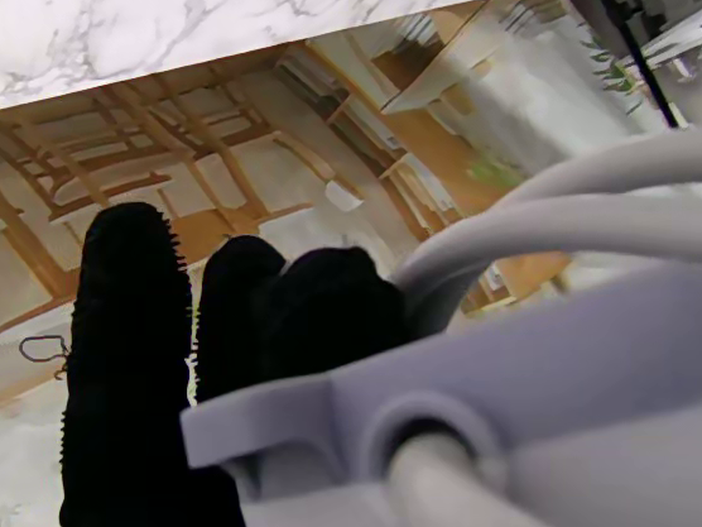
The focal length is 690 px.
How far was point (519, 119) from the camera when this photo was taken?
48.41 inches

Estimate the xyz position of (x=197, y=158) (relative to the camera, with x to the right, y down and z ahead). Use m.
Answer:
(-0.190, -0.128, 0.835)

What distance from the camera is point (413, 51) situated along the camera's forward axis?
1.23 m

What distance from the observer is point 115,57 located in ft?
1.51

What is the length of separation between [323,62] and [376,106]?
0.366 ft

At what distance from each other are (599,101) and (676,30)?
126.7 cm

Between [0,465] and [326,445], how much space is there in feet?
1.91

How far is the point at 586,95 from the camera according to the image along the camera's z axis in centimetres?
127.4

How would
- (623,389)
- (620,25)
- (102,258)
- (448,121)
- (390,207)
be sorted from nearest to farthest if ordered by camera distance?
1. (623,389)
2. (102,258)
3. (390,207)
4. (448,121)
5. (620,25)

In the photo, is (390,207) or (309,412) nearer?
(309,412)

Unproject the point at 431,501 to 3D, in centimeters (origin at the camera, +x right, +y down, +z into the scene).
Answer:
(0.7, 2.1, 6.1)

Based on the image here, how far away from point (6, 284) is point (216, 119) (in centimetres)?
37.0

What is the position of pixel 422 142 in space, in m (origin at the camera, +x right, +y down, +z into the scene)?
(0.105, -0.184, 1.069)

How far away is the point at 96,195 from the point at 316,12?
0.33 meters

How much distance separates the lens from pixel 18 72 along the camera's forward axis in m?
0.41

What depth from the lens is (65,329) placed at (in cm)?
63.6

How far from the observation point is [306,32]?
0.60 meters

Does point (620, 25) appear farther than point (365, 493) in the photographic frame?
Yes

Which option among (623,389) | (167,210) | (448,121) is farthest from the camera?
(448,121)

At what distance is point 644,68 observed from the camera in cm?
129.1

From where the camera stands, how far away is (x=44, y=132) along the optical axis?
2.490ft

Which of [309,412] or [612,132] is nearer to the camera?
[309,412]

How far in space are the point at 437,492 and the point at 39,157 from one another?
76.9 cm
